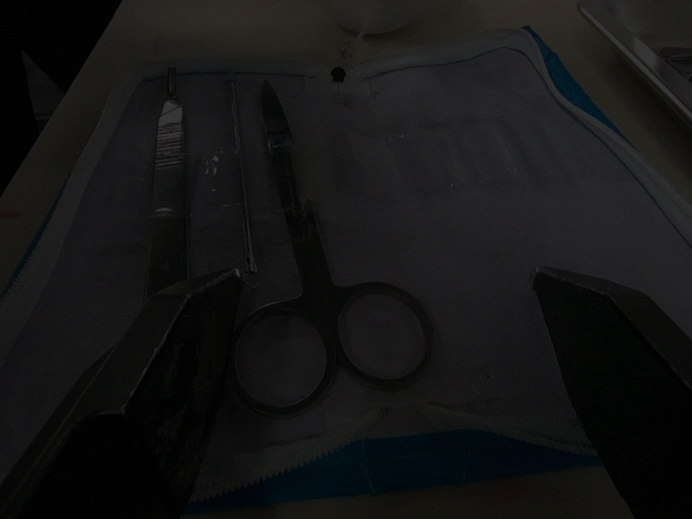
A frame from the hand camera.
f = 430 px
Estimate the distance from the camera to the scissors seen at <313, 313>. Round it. I'd estimate 10 cm.
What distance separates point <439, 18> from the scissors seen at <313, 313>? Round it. I'd say 18 cm.
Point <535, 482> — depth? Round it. It's about 8 cm away.
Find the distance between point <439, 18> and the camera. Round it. Looks like 21 cm.
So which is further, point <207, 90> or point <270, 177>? Point <207, 90> is deeper.
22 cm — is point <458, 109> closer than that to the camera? yes
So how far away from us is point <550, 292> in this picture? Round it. Its depth is about 9 cm.
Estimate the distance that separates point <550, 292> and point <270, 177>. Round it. About 8 cm apart.
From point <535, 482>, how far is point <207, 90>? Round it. ~16 cm
